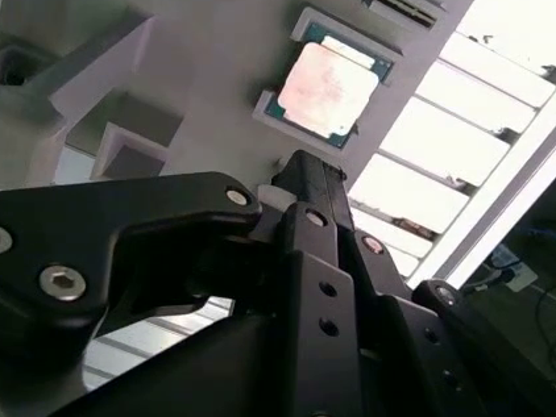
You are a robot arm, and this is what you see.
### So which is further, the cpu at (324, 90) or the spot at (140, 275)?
the cpu at (324, 90)

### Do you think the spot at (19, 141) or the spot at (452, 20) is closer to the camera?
the spot at (19, 141)

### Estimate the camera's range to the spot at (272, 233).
approximately 117 mm

